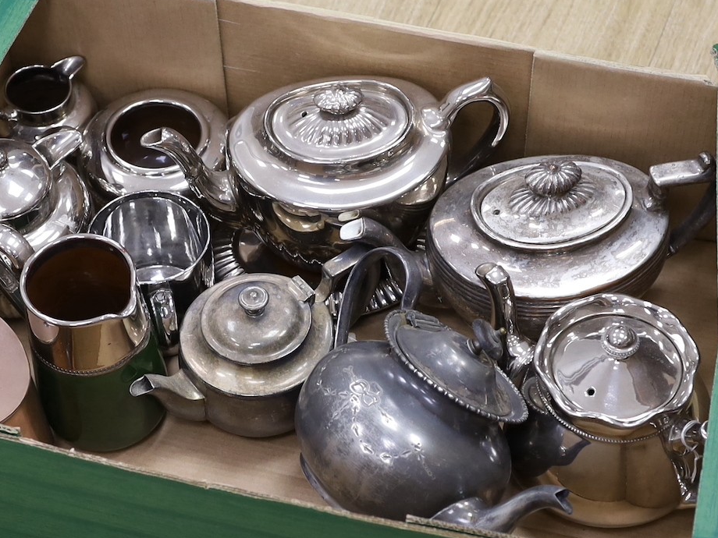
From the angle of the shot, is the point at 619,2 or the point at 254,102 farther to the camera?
the point at 619,2

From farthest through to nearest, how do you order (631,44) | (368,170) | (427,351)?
(631,44), (368,170), (427,351)

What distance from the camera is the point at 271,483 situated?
801 millimetres

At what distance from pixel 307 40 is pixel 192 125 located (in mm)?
132

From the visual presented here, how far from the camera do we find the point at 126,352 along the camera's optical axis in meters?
0.75

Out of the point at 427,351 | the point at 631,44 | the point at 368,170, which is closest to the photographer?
the point at 427,351

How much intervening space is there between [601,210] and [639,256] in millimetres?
42

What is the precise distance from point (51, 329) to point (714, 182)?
486 mm

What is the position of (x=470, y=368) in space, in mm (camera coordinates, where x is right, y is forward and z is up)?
(68, 681, -61)

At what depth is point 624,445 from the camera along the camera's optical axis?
71cm

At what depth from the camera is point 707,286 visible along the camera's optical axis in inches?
36.2

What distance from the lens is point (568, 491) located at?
664 millimetres

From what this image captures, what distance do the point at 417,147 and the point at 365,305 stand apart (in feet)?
0.42

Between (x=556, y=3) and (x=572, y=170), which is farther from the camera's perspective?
(x=556, y=3)

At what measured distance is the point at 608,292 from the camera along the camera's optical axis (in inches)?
30.6

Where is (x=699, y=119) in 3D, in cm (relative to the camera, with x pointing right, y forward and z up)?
(27, 87, 12)

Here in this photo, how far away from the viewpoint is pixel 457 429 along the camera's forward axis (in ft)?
2.26

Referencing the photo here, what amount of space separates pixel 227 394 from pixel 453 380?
6.9 inches

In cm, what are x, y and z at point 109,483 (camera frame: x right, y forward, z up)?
(-15, 66, -13)

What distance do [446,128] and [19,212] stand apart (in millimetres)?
327

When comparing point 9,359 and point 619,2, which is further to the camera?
point 619,2

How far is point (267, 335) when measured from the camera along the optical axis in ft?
2.54

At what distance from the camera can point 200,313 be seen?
2.64 ft
